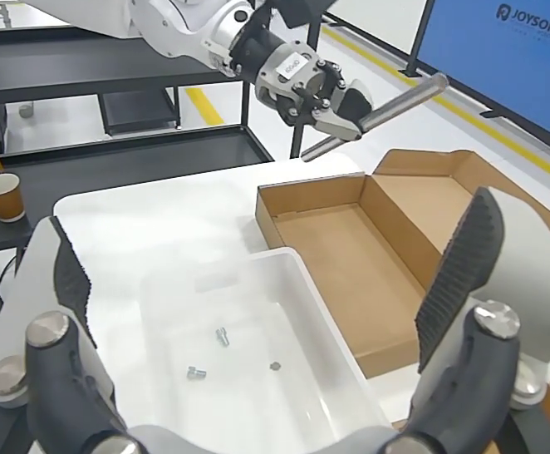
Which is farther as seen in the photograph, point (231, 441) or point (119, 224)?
point (119, 224)

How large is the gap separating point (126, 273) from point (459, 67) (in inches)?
88.06

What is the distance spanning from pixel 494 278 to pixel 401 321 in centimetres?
49.9

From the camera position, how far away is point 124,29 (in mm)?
419

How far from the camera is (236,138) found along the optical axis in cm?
110.2

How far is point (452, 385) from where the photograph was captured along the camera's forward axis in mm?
74

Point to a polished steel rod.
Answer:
[401,104]

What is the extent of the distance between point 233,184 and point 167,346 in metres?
0.311

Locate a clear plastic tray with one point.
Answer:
[326,334]

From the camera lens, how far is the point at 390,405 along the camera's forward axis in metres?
0.478

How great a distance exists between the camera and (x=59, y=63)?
2.257ft

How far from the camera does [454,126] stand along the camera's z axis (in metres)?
1.998

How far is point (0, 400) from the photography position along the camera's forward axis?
0.080 meters

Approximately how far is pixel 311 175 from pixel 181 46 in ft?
1.295

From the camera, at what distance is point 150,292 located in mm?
516

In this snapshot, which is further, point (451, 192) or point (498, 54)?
point (498, 54)

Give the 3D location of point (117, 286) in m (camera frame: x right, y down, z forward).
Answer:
(-0.209, 0.082, 0.562)

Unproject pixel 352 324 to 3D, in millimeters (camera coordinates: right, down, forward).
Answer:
(102, 129, 545)

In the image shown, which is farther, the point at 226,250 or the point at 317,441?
the point at 226,250

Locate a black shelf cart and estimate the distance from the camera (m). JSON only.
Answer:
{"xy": [34, 69], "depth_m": 0.669}
